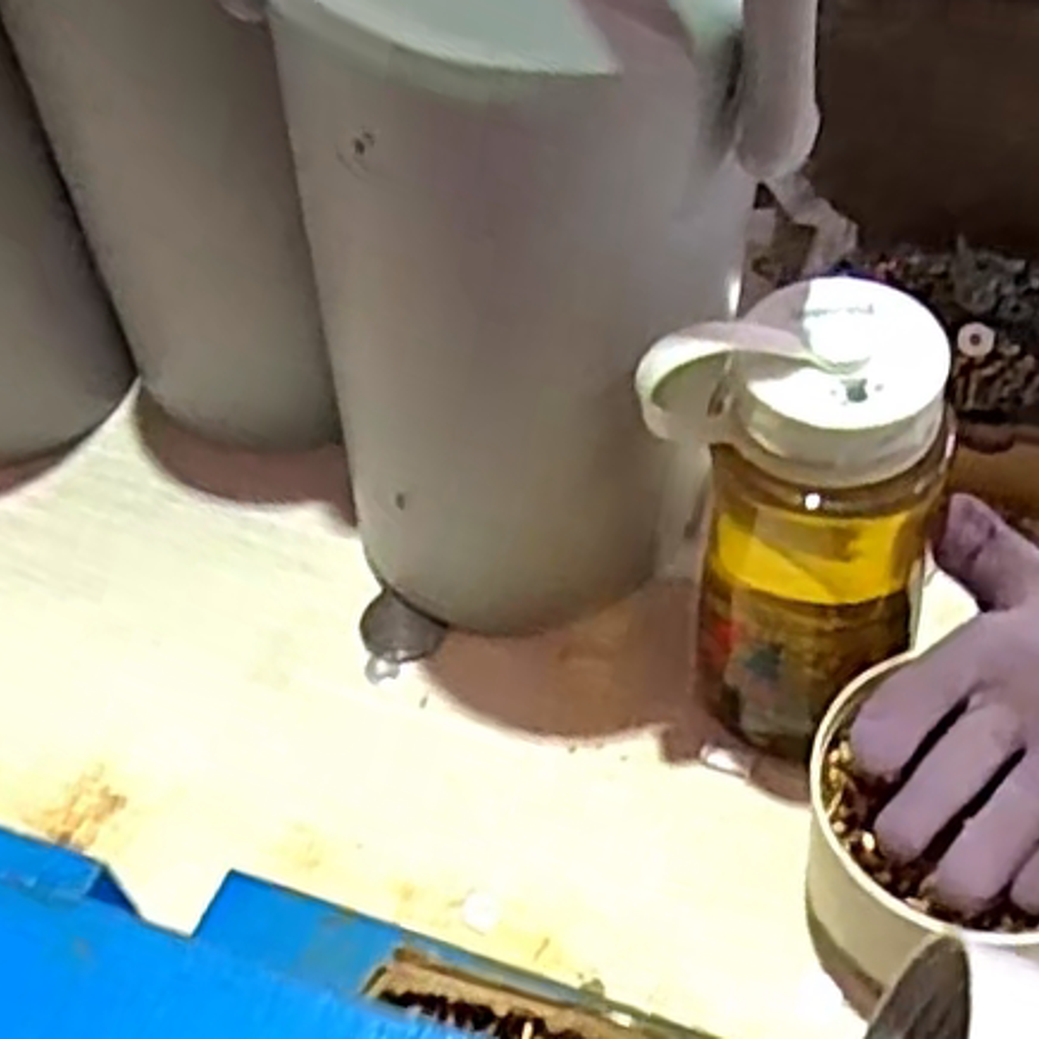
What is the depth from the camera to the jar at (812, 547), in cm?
48.6
